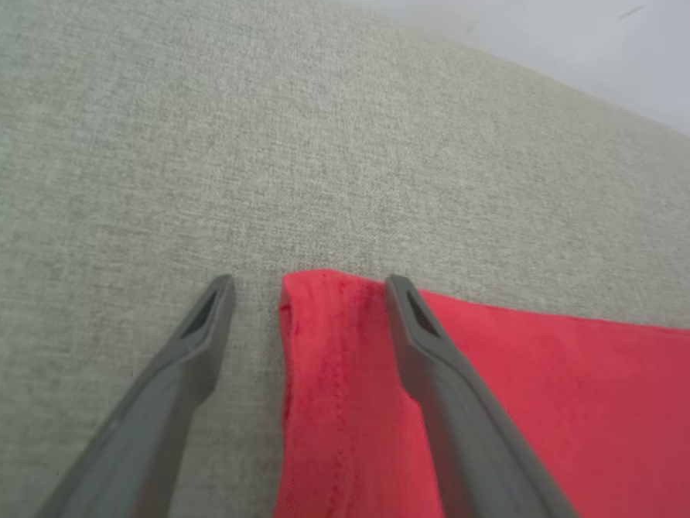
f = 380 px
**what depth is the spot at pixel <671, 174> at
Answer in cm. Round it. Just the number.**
19

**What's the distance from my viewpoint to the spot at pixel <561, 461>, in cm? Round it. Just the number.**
11

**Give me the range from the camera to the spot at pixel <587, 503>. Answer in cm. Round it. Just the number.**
11

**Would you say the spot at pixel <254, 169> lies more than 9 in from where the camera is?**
No

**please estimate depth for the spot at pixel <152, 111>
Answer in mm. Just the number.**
101

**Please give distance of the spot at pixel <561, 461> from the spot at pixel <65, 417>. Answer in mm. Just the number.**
123

